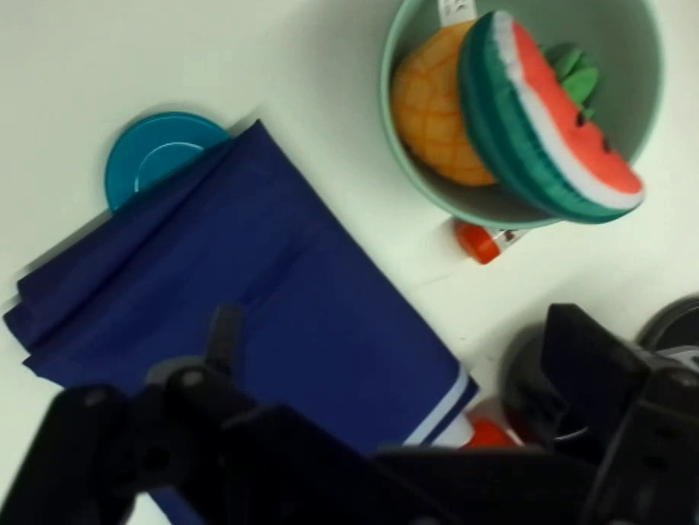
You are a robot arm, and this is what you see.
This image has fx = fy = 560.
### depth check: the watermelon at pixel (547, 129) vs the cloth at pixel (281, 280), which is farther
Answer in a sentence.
Of the watermelon at pixel (547, 129) and the cloth at pixel (281, 280), the one farther from the camera is the cloth.

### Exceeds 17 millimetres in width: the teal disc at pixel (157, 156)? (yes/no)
yes

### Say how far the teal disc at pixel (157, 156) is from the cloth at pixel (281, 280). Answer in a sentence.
A string stretched from the teal disc at pixel (157, 156) to the cloth at pixel (281, 280) would measure 12.1 centimetres.

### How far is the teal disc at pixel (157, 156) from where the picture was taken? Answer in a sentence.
In camera coordinates, the teal disc at pixel (157, 156) has a depth of 38.3 centimetres.

